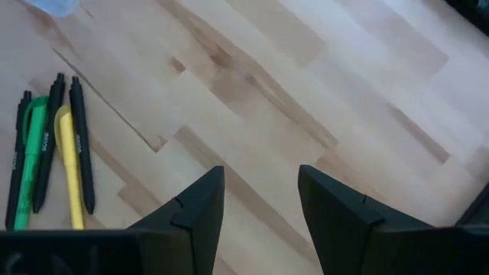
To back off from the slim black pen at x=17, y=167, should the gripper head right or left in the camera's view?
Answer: right
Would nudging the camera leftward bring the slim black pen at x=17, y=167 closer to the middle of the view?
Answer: yes
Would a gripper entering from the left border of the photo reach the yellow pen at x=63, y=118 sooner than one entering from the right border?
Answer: yes
